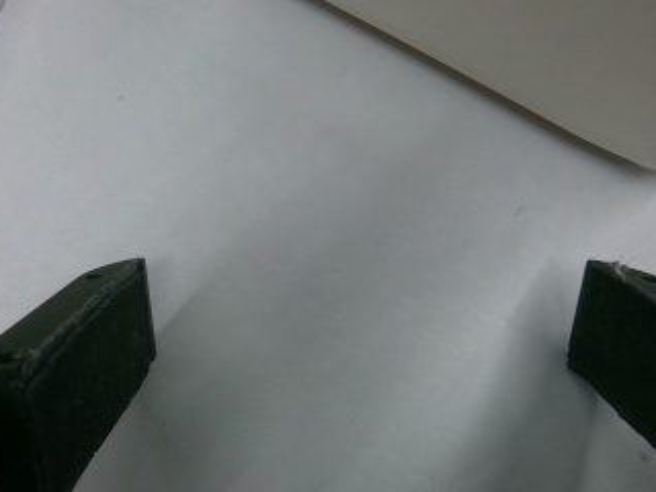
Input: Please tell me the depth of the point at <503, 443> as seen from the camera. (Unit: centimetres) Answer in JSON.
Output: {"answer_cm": 9.3}
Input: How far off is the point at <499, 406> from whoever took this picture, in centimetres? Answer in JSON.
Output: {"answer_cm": 9.6}
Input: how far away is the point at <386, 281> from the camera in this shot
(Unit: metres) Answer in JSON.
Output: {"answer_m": 0.108}
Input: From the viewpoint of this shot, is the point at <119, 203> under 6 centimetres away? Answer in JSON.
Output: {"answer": false}
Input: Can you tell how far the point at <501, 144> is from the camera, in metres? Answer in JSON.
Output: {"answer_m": 0.125}
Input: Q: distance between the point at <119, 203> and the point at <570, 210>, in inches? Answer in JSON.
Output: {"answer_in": 4.7}
